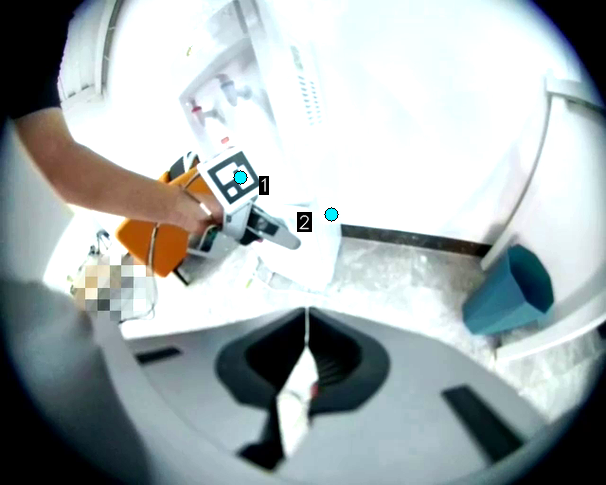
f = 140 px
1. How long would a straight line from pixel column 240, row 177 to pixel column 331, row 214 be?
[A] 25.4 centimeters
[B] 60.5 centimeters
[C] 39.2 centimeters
C
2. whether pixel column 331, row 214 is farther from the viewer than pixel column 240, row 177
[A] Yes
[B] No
A
